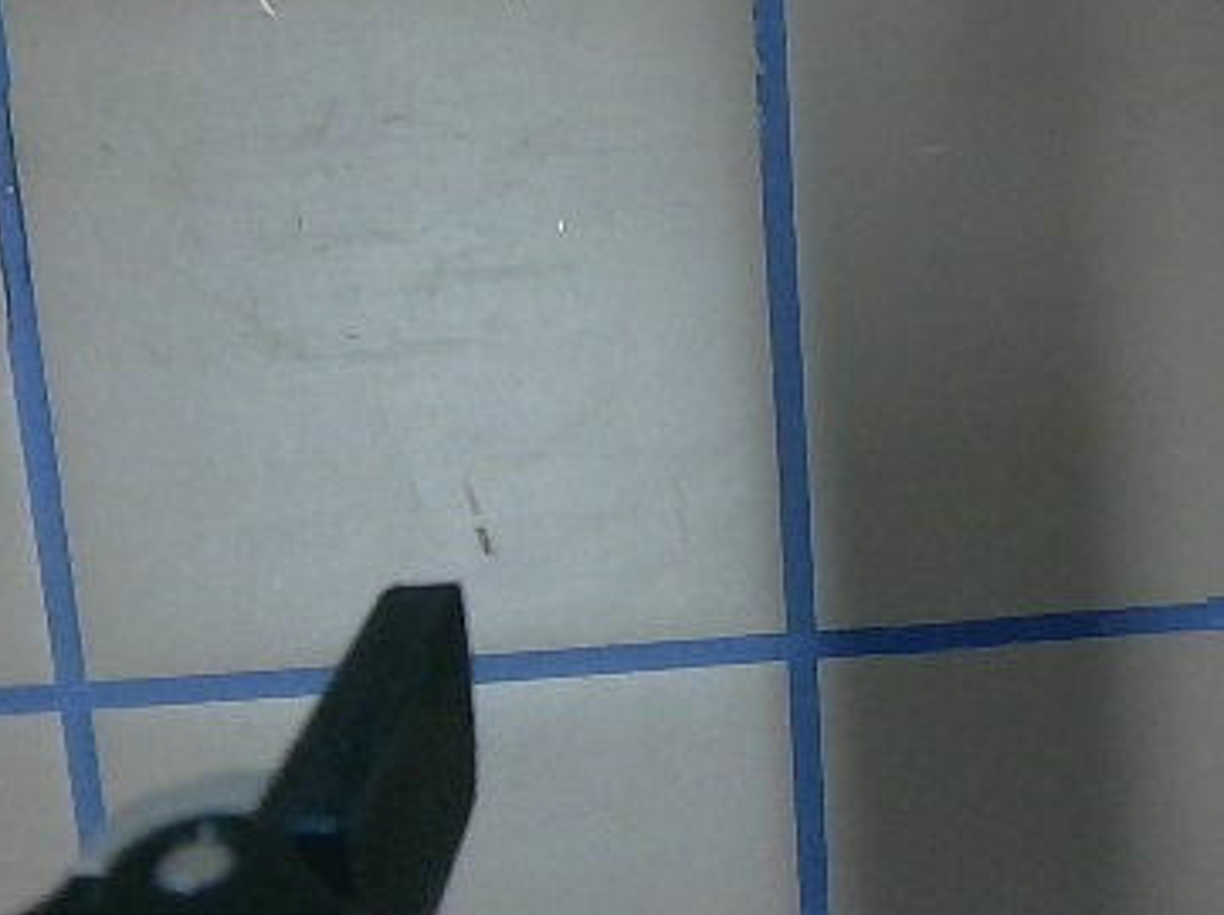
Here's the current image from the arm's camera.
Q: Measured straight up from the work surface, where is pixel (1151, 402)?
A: Its height is 0.0 centimeters.
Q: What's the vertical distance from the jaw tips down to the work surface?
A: I'd estimate 34.9 centimeters.
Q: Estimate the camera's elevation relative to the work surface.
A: It's 49.9 centimeters up.
